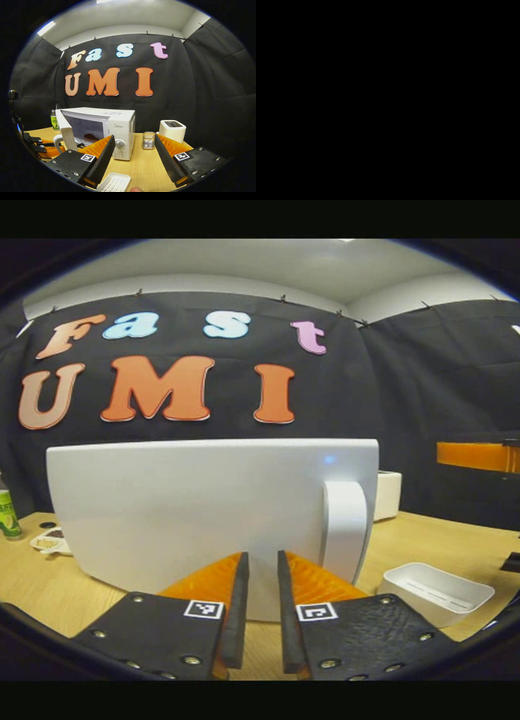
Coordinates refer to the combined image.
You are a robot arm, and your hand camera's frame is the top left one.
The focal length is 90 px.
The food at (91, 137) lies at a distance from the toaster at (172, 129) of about 45.5 cm.
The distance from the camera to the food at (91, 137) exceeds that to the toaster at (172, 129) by 11.1 cm.
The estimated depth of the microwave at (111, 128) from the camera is 25.8 cm.
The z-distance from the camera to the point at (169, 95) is 67.0 cm.
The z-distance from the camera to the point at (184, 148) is 7.4 cm.
